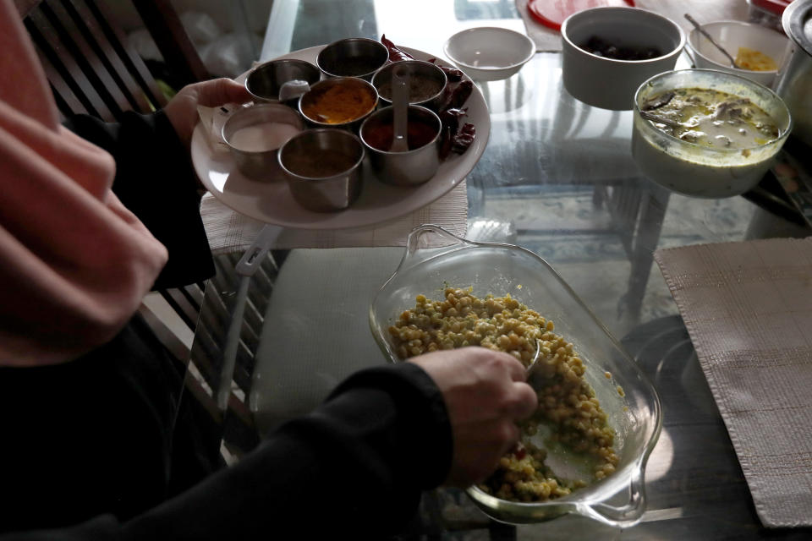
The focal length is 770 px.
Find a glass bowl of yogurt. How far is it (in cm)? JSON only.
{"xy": [706, 132], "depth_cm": 84.4}
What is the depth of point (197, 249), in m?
0.824
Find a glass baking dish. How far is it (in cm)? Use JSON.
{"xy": [567, 324], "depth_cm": 75.1}
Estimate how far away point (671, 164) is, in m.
0.829
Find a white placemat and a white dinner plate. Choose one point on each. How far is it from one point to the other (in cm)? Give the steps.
White placemat: pixel (386, 233), depth ≈ 88.1 cm
White dinner plate: pixel (371, 193), depth ≈ 80.8 cm
Difference in the image plane ≈ 4.2 cm
Depth difference = 88.1 - 80.8 = 7.3 cm
Distance = √(difference in the image plane² + depth difference²) = √(4.2² + 7.3²) = 8.4 cm
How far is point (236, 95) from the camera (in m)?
0.861
